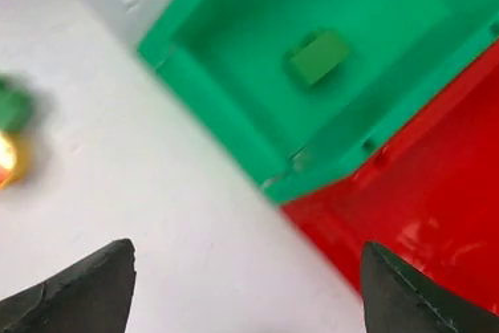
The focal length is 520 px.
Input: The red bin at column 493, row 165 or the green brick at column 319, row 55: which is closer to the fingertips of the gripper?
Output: The green brick
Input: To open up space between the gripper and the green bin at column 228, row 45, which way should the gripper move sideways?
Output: Right
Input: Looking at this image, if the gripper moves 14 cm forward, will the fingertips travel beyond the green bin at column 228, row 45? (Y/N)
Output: N
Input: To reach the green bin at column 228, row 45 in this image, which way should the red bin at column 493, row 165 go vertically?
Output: Up
